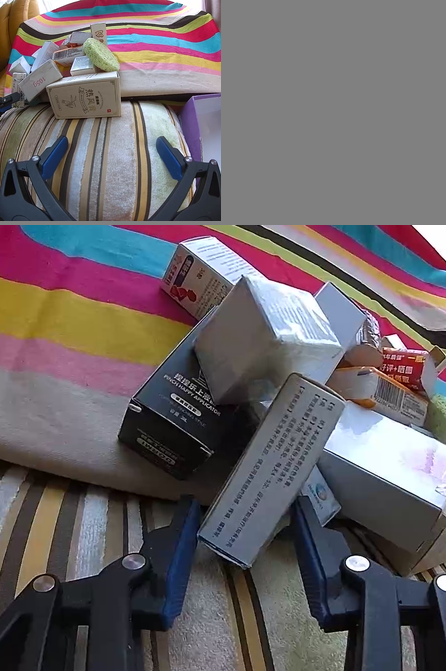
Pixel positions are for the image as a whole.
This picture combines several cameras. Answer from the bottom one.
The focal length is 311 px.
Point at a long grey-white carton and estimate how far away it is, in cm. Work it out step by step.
Position in the image: (274, 466)
Endpoints: (221, 556), (321, 385)
Span in pixels = sqrt((321 - 221)^2 + (556 - 385)^2) = 198 px
Actual span ≈ 7.3 cm
Depth = focal length * actual span / span in pixels = 311 * 7.3 / 198 = 11.5 cm
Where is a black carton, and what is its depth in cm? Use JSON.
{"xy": [174, 421], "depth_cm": 11.5}
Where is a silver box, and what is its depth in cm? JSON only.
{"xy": [390, 466], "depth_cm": 14.0}
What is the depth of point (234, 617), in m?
0.106
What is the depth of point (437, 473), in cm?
13.7
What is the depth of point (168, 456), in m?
0.130
